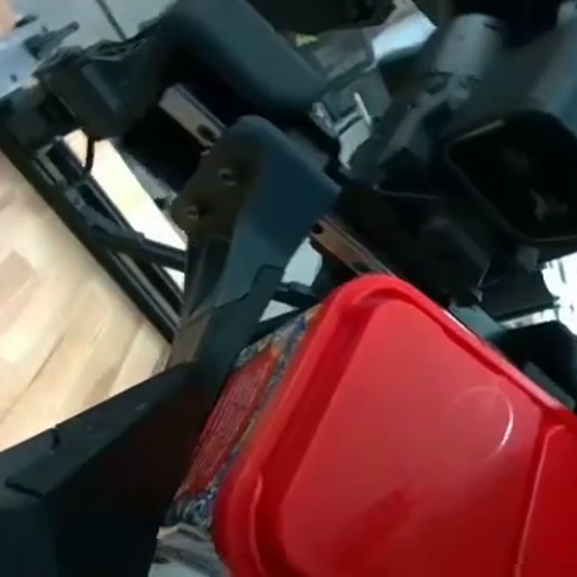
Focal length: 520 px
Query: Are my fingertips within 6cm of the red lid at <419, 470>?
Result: Yes
